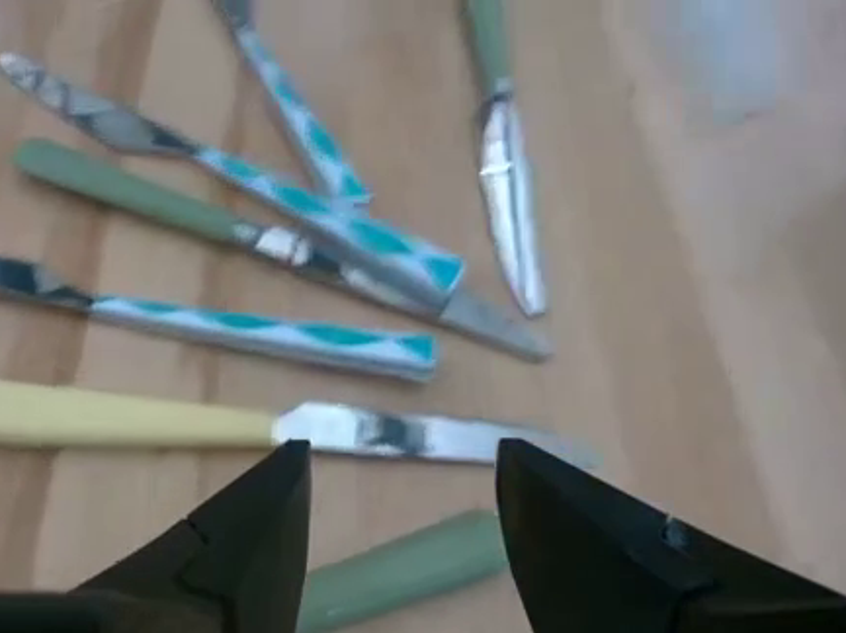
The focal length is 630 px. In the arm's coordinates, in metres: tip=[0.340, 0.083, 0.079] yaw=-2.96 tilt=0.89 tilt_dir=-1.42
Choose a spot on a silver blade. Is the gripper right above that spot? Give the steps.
Silver blade: at (348, 430)
Where the gripper would land: (367, 561)
Offset right in the picture ≈ -0.005 m
Offset up in the picture ≈ 0.041 m
Picture right, in the arm's axes = (cos(yaw), sin(yaw)) = (cos(-2.96), sin(-2.96)) = (-0.984, -0.181)
Picture up, in the arm's axes = (-sin(yaw), cos(yaw)) = (0.181, -0.984)
Move = offset right × picture right + offset up × picture up = -0.005 × (-0.984, -0.181) + 0.041 × (0.181, -0.984) = (0.012, -0.039) m
Goal = tip + move = (0.340, 0.083) + (0.012, -0.039) = (0.352, 0.044) m
Distance to move = √(0.012² + (-0.039)²) = 0.041 m
Lined up (within 0.02 m)? 0.041 ≥ 0.02, so no
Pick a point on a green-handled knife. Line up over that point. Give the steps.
Green-handled knife: at (61, 167)
Where the gripper would land: (367, 561)
Offset right in the picture ≈ -0.115 m
Offset up in the picture ≈ 0.142 m
Picture right, in the arm's axes = (cos(yaw), sin(yaw)) = (cos(-2.96), sin(-2.96)) = (-0.984, -0.181)
Picture up, in the arm's axes = (-sin(yaw), cos(yaw)) = (0.181, -0.984)
Move = offset right × picture right + offset up × picture up = -0.115 × (-0.984, -0.181) + 0.142 × (0.181, -0.984) = (0.139, -0.119) m
Goal = tip + move = (0.340, 0.083) + (0.139, -0.119) = (0.479, -0.036) m
Distance to move = √(0.139² + (-0.119)²) = 0.183 m
Already lined up (within 0.02 m)? 0.183 ≥ 0.02, so no
